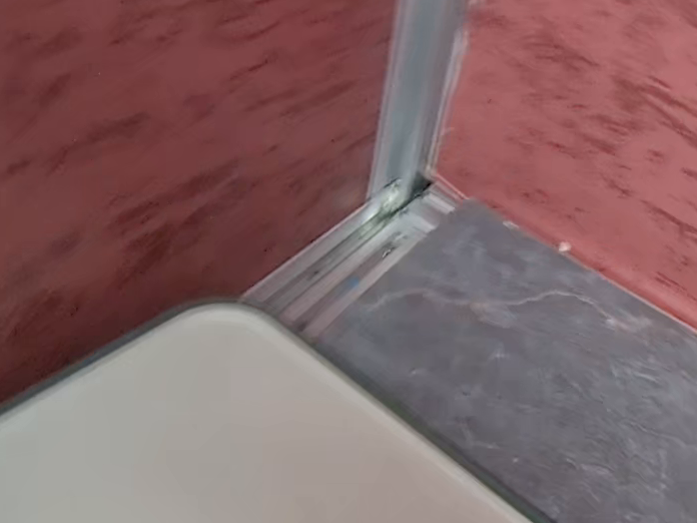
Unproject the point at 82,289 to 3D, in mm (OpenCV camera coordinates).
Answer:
(-112, 13, 365)

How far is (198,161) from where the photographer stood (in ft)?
1.267

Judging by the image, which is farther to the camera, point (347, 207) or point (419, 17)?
point (347, 207)

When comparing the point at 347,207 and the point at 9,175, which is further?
the point at 347,207

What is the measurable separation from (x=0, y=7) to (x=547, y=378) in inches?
11.48

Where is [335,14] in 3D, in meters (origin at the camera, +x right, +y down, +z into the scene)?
(-0.002, -0.132, 0.413)

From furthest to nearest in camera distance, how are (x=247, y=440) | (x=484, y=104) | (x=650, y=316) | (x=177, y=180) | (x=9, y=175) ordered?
(x=484, y=104)
(x=650, y=316)
(x=177, y=180)
(x=247, y=440)
(x=9, y=175)

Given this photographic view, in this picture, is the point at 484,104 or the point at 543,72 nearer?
the point at 543,72

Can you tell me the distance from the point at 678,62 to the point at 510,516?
0.279 metres

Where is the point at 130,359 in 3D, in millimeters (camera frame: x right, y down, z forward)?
(-95, 44, 371)

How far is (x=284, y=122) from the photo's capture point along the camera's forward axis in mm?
423

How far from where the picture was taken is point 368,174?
520 millimetres

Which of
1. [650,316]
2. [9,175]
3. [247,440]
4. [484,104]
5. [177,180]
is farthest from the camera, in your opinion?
[484,104]

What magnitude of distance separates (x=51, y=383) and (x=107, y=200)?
79 millimetres

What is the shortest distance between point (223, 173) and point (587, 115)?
9.21 inches

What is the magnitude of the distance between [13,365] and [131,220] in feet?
0.245

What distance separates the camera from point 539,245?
48.0cm

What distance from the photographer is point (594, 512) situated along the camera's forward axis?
12.98 inches

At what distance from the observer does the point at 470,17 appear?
0.477 m

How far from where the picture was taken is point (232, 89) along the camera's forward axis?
1.250 ft

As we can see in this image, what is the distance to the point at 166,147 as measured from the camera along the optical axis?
0.366 metres

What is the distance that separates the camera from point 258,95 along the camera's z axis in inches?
15.63

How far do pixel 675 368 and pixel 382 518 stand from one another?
0.220 meters
